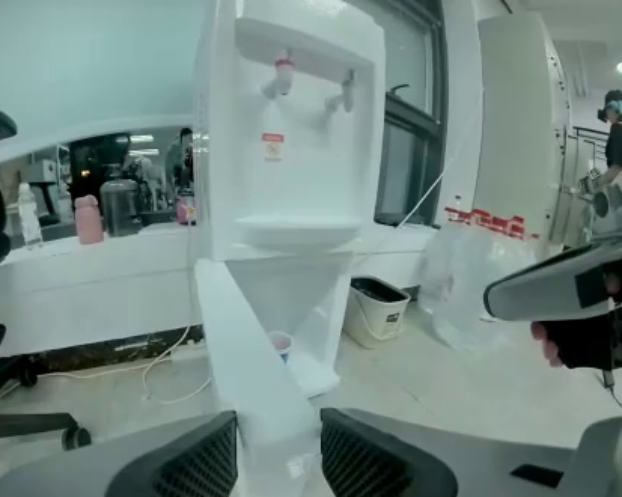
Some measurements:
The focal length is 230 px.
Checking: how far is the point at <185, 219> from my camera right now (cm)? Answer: 66.7 centimeters from the camera.
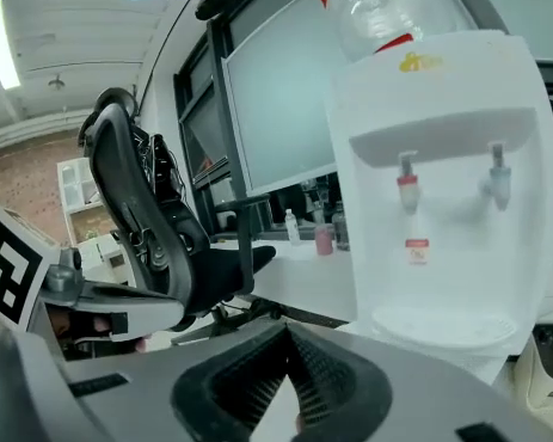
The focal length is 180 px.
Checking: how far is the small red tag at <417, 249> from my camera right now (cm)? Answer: 21.5 centimeters from the camera.
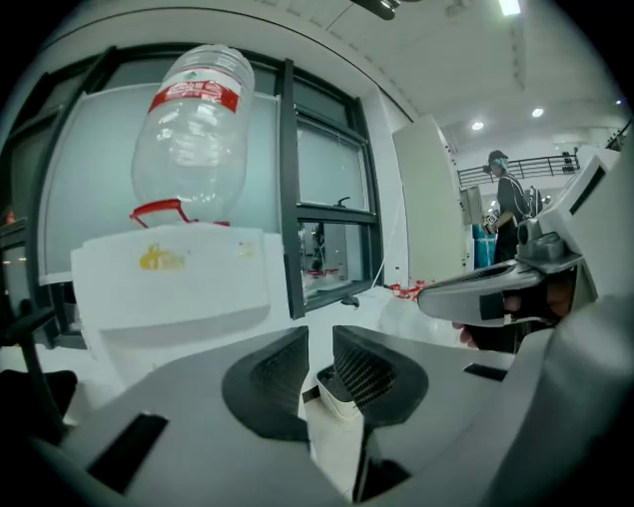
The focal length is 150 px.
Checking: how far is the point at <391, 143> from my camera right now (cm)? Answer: 112.3 centimeters from the camera.
